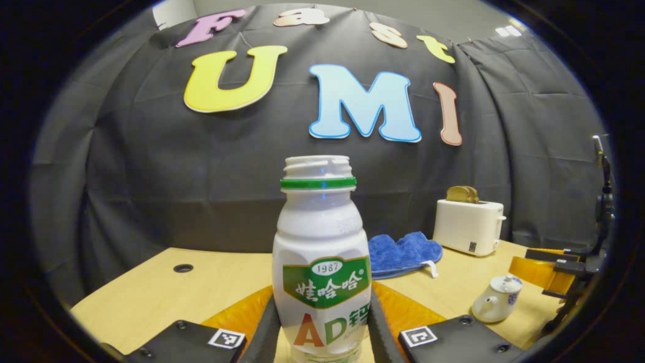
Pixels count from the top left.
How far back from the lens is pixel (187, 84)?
0.496 m
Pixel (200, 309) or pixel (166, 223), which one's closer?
pixel (200, 309)
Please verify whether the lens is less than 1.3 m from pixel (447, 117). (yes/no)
yes
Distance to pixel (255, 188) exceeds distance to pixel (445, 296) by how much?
0.262 m
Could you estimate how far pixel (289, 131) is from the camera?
0.550 m
